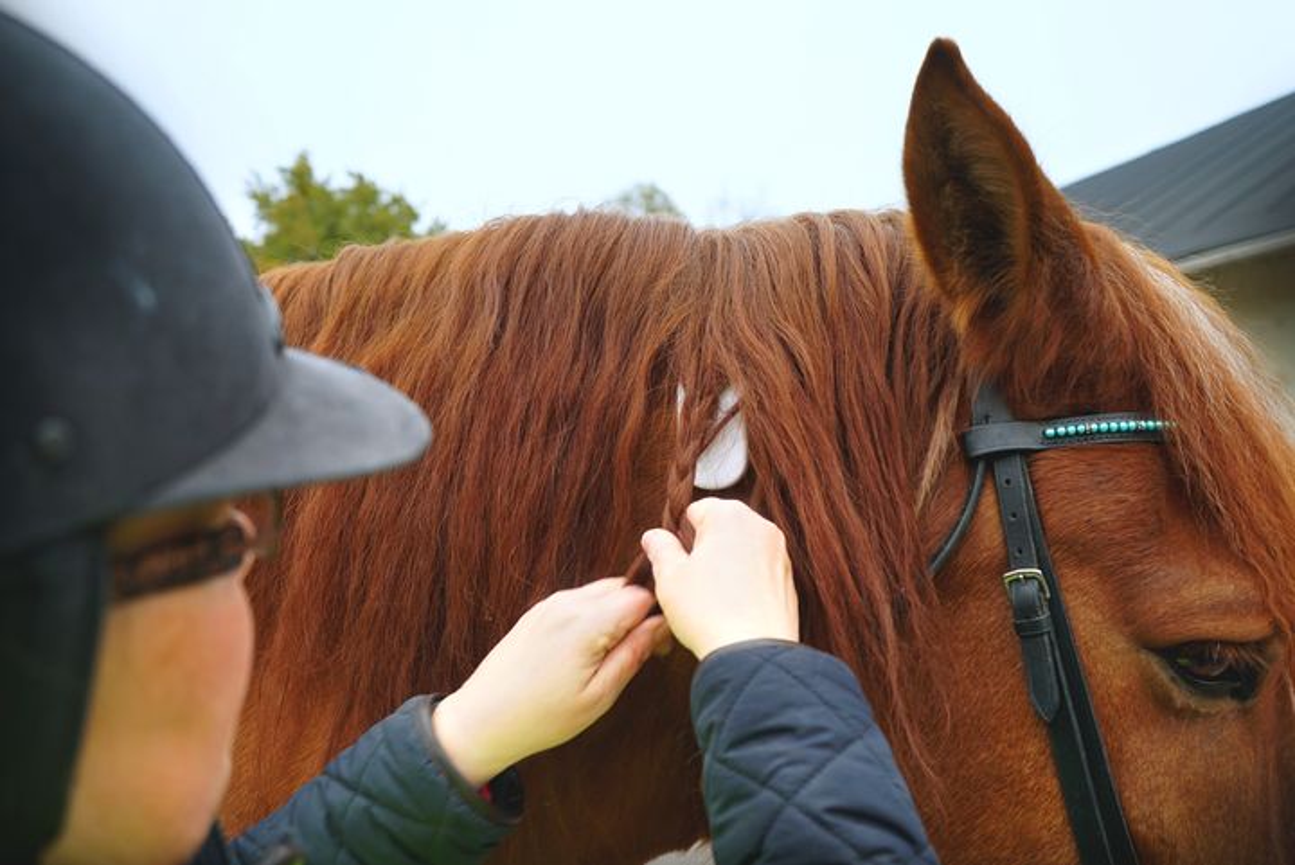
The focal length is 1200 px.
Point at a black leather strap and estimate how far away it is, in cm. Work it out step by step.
Location: (1042, 441)
Endpoints: (963, 441), (1159, 428)
Span in the image = sqrt((1159 - 963)**2 + (441 - 428)**2) = 196 px
Real span ~ 10.8 cm
Depth = focal length * real span / span in the image = 1200 * 10.8 / 196 = 66.1 cm
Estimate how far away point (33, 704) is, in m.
0.393
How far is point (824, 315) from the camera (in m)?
0.701
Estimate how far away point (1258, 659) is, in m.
0.631
